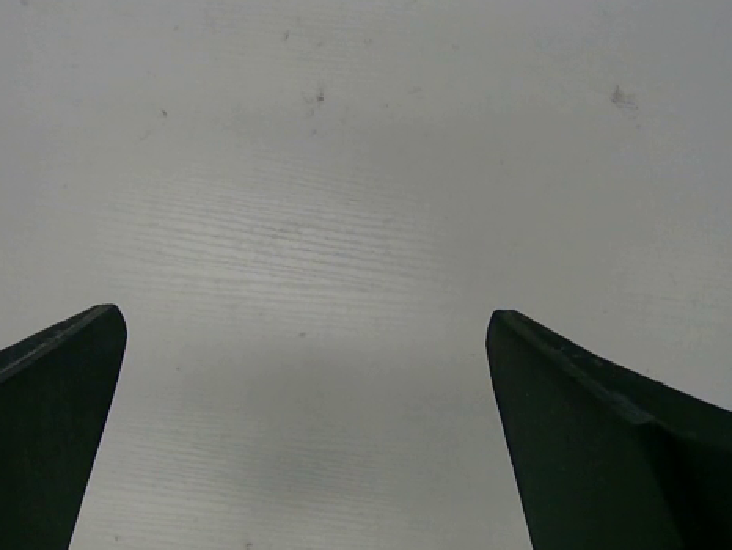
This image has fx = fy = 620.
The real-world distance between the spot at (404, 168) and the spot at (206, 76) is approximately 0.134 m.
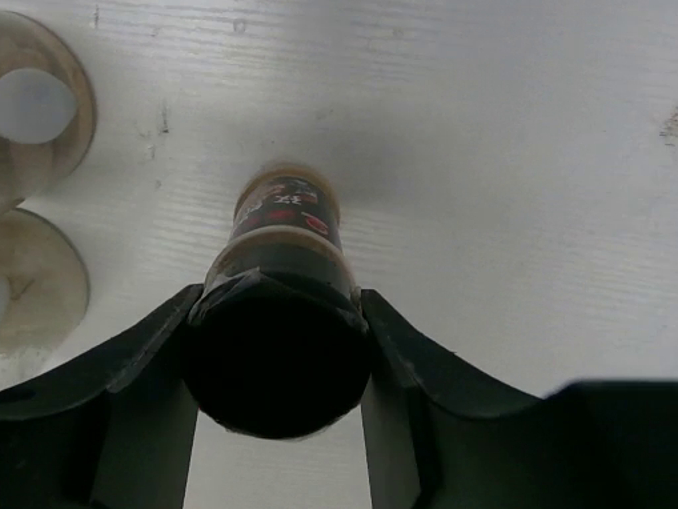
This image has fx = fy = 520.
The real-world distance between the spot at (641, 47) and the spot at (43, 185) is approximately 0.217 m.
